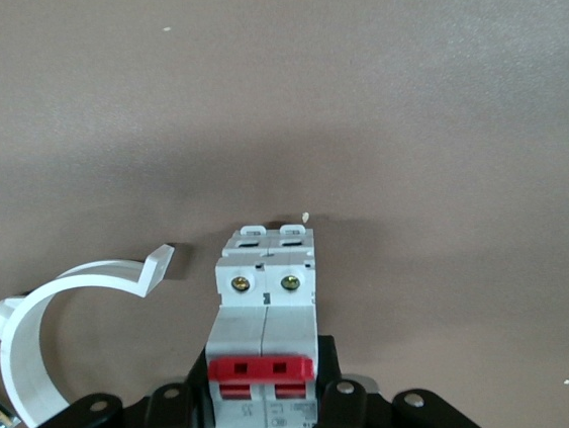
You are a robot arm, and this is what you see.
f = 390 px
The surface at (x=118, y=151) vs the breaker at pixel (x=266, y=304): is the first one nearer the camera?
No
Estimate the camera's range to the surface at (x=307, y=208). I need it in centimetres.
18.7
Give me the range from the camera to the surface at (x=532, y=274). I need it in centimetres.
18.2
